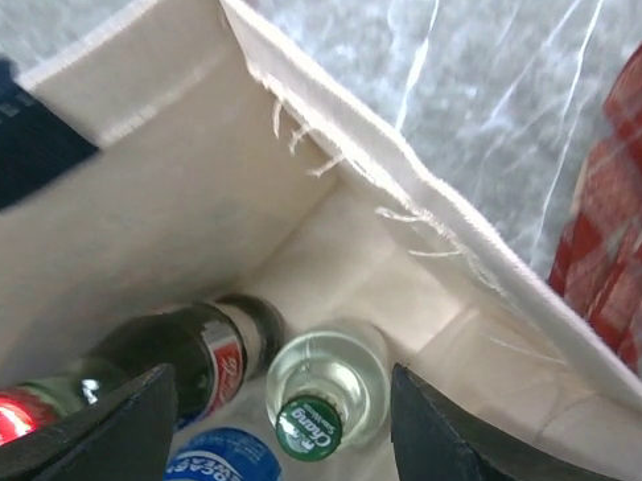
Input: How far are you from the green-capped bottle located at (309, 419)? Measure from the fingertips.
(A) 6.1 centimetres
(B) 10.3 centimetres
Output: A
